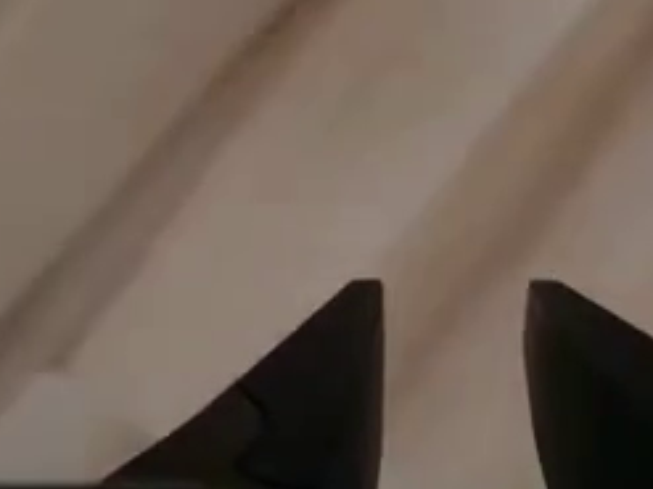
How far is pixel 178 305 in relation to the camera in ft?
0.669

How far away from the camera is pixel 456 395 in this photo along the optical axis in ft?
0.692

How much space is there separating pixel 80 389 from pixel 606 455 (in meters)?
0.159

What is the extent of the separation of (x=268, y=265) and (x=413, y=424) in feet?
0.178

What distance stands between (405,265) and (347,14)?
2.32 inches

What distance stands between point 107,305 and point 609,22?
5.15 inches

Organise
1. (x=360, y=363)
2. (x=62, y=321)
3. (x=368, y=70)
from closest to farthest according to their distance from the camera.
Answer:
(x=360, y=363)
(x=368, y=70)
(x=62, y=321)

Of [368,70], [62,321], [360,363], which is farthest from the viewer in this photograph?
[62,321]

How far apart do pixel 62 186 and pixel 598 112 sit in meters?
0.121

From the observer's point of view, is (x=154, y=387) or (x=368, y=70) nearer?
(x=368, y=70)

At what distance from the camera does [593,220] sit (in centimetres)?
19.5

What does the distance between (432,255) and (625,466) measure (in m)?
0.127

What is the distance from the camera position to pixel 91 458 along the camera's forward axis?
0.218 m

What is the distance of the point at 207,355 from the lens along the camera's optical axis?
0.208 meters

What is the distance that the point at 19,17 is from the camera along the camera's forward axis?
18.3 centimetres

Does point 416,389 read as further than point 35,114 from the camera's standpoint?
Yes

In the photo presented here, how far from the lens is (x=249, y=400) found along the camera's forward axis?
0.074 metres

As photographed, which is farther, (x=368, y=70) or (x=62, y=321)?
(x=62, y=321)

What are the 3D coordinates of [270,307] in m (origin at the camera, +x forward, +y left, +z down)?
(0.204, 0.013, 0.015)

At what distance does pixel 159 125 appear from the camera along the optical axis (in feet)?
0.623

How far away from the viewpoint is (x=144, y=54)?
0.185m

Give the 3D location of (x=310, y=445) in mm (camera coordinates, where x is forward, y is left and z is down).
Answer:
(66, 1, 15)

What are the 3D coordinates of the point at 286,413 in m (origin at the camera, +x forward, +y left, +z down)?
(0.071, 0.003, 0.014)
